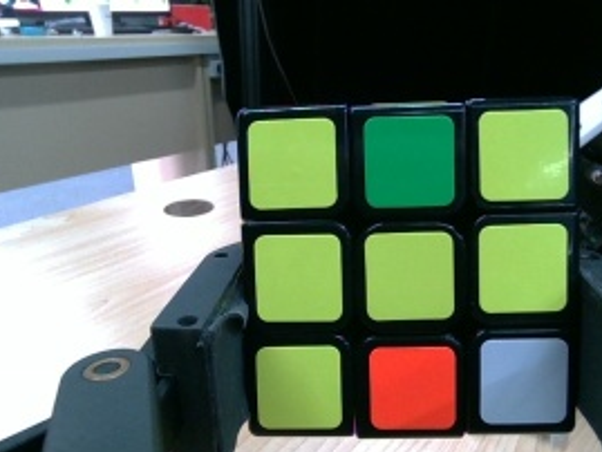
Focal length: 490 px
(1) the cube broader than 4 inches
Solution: no
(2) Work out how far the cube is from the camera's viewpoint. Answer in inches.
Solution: 3.4 inches
